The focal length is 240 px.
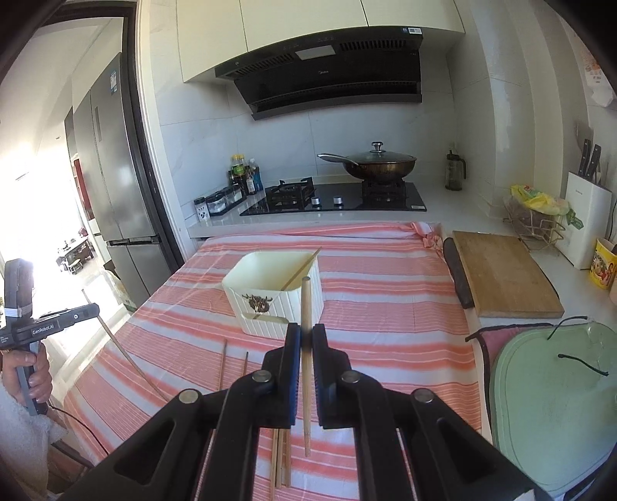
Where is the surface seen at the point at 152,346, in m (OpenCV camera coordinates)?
(-0.364, 0.191, 0.460)

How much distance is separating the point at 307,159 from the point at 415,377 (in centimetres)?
121.4

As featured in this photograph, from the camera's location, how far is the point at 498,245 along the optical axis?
1.479 ft

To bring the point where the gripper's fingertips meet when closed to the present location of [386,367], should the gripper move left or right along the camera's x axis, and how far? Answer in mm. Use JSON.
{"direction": "right", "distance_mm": 134}

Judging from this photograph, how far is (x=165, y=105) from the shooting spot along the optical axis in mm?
731

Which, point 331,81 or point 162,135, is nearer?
point 162,135

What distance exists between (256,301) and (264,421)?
342 millimetres

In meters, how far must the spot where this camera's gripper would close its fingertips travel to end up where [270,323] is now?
0.31

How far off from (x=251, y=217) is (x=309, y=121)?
65.3 cm

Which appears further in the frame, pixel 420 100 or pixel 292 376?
pixel 420 100

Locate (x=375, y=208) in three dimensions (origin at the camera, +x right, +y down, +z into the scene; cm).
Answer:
(25.1, -20.7, 80.5)

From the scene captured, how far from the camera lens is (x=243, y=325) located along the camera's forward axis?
0.46m

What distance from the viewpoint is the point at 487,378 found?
221 mm

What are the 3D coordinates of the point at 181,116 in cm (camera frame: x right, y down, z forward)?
(-57.9, -70.7, 84.1)

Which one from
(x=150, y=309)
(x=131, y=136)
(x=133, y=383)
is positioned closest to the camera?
(x=133, y=383)

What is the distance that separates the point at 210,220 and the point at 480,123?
47.91 inches

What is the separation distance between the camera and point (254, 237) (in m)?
0.84

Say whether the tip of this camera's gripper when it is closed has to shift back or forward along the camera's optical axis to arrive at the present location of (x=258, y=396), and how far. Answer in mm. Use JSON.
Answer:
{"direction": "back", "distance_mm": 62}

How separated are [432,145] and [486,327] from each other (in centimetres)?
105.7

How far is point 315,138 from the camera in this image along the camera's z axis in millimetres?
1156

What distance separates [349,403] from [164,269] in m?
1.31

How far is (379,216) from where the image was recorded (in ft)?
2.46

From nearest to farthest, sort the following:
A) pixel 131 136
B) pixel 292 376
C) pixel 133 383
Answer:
pixel 292 376
pixel 133 383
pixel 131 136

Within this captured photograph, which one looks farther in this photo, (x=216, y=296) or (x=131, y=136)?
(x=131, y=136)

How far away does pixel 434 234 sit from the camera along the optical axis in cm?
63.8

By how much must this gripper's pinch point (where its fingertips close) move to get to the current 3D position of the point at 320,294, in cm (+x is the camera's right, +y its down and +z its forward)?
(3.0, 1.9, 34.4)

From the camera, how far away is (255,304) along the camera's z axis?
1.318ft
